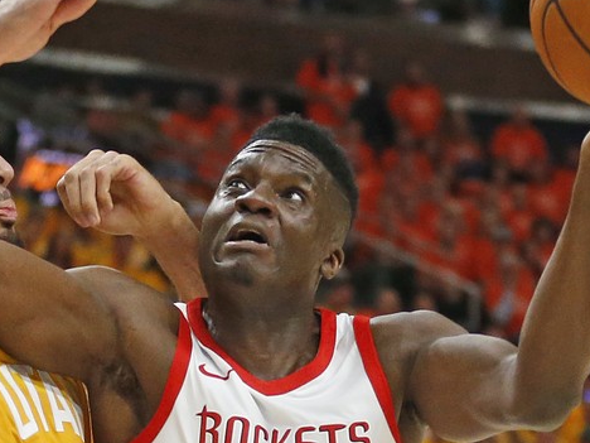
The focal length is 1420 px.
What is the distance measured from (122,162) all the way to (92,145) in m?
8.21

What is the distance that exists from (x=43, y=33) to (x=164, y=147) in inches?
384

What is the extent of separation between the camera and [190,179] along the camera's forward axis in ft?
39.1

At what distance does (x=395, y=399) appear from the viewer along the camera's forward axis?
3.49 metres

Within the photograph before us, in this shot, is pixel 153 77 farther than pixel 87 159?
Yes

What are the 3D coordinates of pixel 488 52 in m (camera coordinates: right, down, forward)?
(2.28, -1.99, 16.82)

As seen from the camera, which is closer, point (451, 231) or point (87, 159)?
point (87, 159)

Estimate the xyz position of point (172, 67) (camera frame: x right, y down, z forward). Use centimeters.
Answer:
(-133, -166, 1526)

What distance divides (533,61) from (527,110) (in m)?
0.59

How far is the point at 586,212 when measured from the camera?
3.07 meters

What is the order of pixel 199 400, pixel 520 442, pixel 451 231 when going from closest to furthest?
pixel 199 400 → pixel 520 442 → pixel 451 231

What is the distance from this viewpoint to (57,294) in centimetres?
326

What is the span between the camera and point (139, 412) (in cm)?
336

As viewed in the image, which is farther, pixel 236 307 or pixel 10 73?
pixel 10 73

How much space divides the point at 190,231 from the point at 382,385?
793 mm

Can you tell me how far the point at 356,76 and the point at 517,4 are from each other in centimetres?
288

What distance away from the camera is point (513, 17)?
54.9 ft

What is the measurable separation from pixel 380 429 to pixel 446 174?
11021mm

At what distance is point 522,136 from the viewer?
15521 millimetres

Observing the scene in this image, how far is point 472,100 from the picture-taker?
16902mm

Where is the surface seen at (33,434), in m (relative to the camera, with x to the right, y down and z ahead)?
(-0.58, 0.47, 3.12)

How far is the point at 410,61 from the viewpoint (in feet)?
54.1

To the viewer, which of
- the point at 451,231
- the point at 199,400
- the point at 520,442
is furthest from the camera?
the point at 451,231
